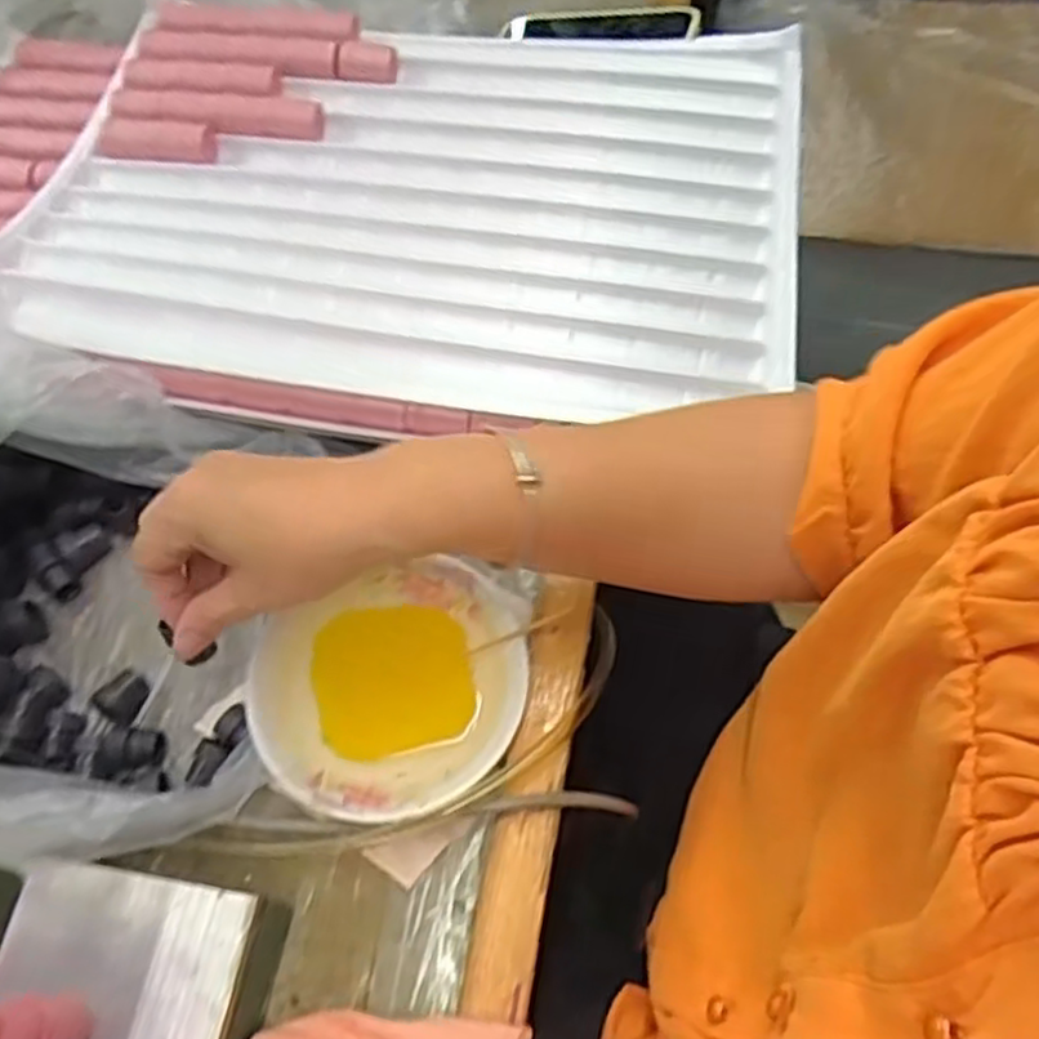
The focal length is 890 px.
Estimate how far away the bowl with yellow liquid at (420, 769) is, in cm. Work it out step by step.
Endpoints: (243, 685), (530, 685)
True span ≈ 14.2 cm
Span in the image = 530 − 243 = 287 px
Distance from the camera = focal length × true span / span in the image = 890 × 14.2 / 287 = 44.0 cm
